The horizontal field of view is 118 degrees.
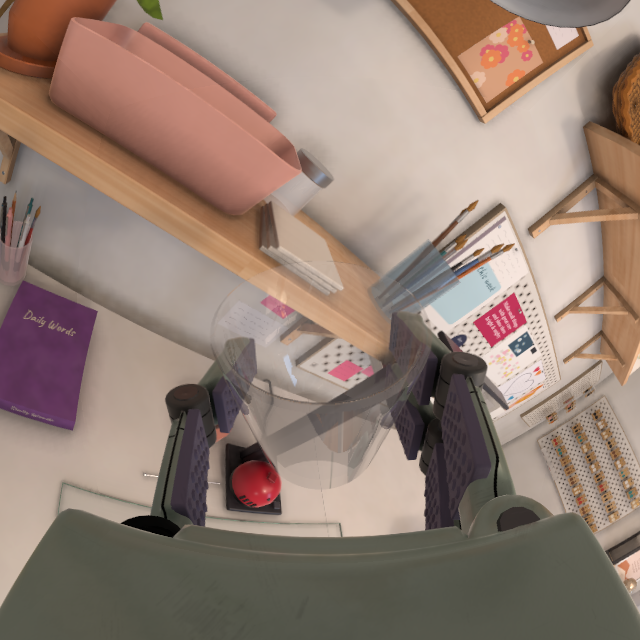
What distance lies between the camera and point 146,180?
20.8cm

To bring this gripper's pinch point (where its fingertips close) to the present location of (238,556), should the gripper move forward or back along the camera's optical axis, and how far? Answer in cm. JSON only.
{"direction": "back", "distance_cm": 9.9}

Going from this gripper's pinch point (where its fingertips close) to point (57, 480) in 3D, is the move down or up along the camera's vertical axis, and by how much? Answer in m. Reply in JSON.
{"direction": "down", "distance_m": 0.193}

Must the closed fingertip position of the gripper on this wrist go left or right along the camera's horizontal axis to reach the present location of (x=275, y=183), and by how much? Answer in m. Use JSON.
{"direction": "left", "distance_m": 0.040}

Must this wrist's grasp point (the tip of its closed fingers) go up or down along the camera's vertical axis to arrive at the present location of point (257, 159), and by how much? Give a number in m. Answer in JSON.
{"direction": "up", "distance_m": 0.155}

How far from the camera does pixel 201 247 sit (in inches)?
9.86

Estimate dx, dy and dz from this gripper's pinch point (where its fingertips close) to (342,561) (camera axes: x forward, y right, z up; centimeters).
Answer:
(-9.9, 0.2, -0.7)

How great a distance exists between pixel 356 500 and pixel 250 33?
0.934 meters

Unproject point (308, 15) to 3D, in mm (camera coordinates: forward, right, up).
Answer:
(257, -15, 385)

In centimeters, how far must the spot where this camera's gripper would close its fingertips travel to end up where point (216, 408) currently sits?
4.8

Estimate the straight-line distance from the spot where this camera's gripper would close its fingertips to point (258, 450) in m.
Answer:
0.432

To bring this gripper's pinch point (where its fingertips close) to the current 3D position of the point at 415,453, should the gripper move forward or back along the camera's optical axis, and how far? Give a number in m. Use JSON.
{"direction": "back", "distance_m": 0.024}

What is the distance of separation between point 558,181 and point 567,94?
188 mm

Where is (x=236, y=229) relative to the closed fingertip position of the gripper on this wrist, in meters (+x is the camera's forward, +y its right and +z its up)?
(0.145, -0.078, 0.107)

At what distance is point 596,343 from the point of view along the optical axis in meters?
1.012

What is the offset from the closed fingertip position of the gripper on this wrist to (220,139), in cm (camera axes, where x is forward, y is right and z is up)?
(8.3, -8.1, 16.7)

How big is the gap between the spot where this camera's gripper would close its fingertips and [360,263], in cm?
43.1

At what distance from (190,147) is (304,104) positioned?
0.220 metres

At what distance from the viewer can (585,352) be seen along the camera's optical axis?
104.5cm

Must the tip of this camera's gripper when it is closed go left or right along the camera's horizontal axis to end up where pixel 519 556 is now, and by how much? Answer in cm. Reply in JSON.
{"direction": "right", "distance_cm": 2.5}
